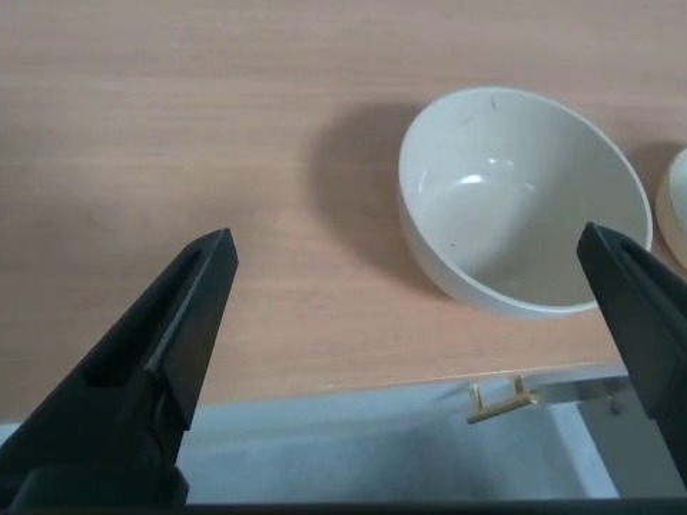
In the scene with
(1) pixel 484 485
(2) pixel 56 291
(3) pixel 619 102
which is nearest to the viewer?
(2) pixel 56 291

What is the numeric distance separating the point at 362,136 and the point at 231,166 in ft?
0.318

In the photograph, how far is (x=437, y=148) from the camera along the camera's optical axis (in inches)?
11.62

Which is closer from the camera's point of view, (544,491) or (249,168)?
(249,168)

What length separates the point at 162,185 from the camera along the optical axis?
1.019 feet

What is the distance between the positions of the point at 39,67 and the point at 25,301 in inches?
6.35

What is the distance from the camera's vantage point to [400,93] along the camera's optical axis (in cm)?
36.1

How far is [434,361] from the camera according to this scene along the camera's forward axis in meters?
0.288

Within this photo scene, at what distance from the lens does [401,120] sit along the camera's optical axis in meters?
0.354

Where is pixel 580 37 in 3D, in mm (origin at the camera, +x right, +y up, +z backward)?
(217, 201, -413)

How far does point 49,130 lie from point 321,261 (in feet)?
0.639

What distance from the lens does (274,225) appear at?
0.311 metres

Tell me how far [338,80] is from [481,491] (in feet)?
2.794

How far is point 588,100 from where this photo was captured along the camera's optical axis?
39.4cm

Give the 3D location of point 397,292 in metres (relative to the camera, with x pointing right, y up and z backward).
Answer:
(0.035, -0.023, -0.304)

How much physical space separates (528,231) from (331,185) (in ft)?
0.455

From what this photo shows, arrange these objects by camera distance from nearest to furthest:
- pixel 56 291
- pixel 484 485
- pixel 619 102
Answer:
pixel 56 291 < pixel 619 102 < pixel 484 485

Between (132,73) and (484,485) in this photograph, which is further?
(484,485)

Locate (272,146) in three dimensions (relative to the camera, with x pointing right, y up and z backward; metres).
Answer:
(-0.049, 0.078, -0.332)

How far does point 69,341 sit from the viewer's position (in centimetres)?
27.1

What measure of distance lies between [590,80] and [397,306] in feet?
0.930

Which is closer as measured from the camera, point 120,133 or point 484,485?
point 120,133

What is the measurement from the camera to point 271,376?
276mm
